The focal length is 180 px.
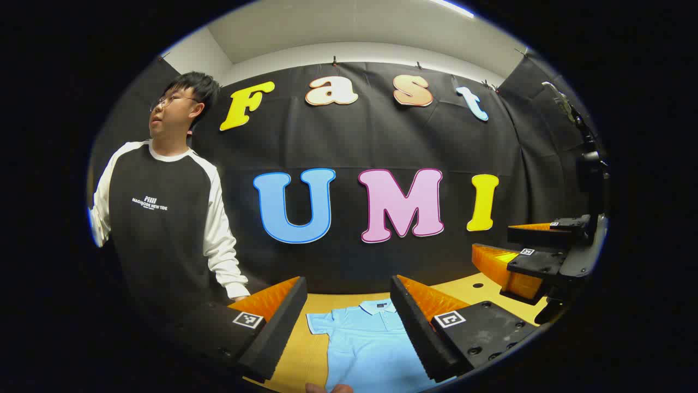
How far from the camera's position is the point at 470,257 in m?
0.69

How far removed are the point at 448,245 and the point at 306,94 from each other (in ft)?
3.45

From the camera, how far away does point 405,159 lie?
0.67 metres

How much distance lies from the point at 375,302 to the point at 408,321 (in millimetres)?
699

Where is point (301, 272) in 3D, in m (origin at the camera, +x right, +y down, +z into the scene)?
(-0.220, 0.351, 0.673)

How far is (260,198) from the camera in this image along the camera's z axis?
24.73 inches

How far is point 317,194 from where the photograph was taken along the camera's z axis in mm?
642

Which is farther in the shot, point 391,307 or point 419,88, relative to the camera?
point 419,88

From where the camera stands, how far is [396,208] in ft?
2.17

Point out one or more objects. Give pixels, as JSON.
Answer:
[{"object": "table", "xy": [297, 355]}, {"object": "light blue shirt", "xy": [365, 341]}]

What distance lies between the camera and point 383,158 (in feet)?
2.18

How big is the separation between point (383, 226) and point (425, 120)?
22.60 inches

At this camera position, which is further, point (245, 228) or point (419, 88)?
point (419, 88)

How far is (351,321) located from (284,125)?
930 mm

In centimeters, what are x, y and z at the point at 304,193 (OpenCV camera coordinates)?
(-18.2, -2.8, 64.2)

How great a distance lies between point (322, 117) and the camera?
0.68 metres

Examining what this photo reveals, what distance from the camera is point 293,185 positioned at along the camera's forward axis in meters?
0.64
